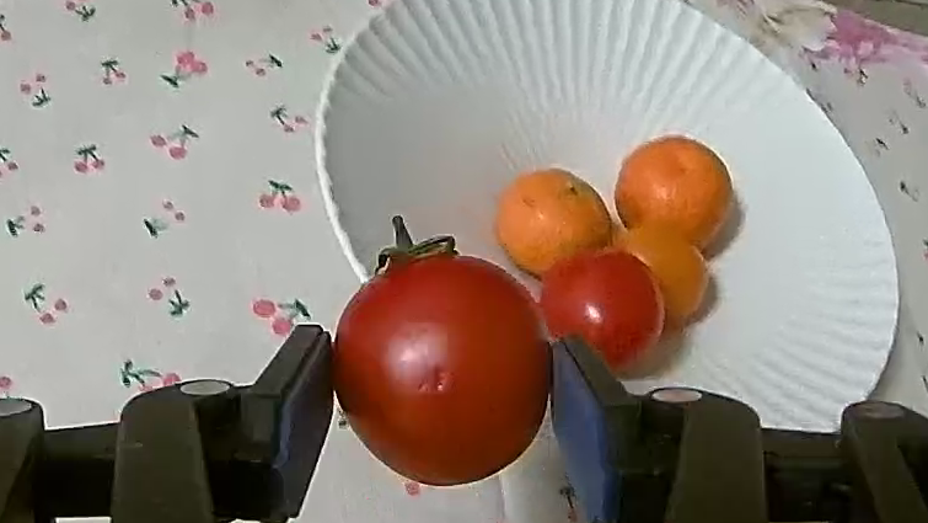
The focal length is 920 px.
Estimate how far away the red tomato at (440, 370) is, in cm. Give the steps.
Real size: about 3.8 cm
Edge pixels: (387, 466), (499, 265)
Apparent size = sqrt((499 - 387)^2 + (466 - 265)^2) = 230 px
Depth = focal length * real size / apparent size = 920 * 3.8 / 230 = 15.2 cm
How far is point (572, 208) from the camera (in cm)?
29.0
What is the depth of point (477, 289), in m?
0.146
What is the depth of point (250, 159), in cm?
31.6
